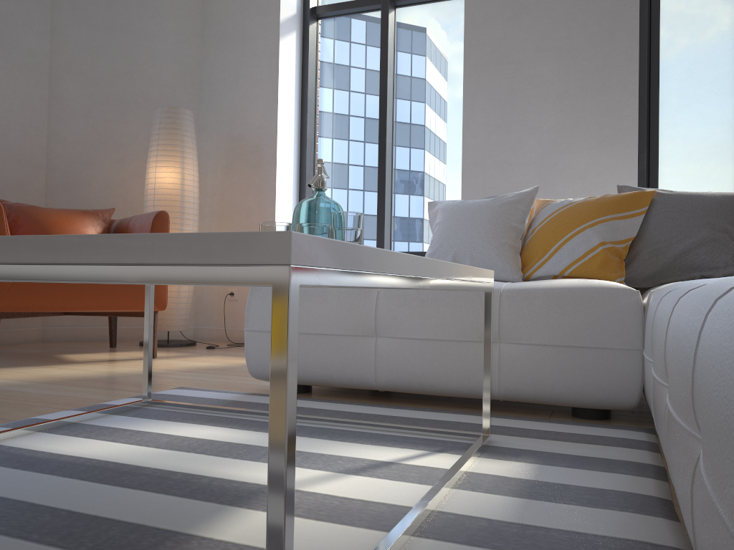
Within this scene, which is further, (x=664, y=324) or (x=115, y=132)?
(x=115, y=132)

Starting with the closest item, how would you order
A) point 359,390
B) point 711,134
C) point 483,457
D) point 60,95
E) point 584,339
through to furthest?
point 483,457 < point 584,339 < point 359,390 < point 711,134 < point 60,95

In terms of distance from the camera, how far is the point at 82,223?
351 centimetres

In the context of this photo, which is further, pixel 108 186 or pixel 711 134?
pixel 108 186

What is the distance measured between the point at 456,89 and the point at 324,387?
2706mm

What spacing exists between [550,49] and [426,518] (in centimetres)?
335

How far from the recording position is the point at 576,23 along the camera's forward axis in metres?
3.69

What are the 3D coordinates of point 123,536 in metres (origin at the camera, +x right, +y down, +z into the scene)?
(-0.37, 0.39, 0.96)

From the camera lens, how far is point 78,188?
14.1 ft

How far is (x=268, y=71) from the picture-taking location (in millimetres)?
4439

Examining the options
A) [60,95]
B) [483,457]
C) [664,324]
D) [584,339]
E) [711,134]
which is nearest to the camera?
[664,324]

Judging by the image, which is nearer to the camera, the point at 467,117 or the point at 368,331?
the point at 368,331

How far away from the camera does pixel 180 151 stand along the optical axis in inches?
161

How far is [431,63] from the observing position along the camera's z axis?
4497mm

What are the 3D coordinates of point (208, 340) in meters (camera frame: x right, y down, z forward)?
(-1.13, 0.47, 4.54)

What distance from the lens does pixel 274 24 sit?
4434 millimetres

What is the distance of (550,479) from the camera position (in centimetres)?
128

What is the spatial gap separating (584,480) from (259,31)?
4.02m

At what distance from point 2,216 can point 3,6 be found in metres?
1.79

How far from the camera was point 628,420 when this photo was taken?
1.98 metres

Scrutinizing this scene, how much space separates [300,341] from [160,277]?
158 centimetres

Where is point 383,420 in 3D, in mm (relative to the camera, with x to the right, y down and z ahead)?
(47, 422, 1846)

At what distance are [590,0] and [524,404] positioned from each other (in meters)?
2.61
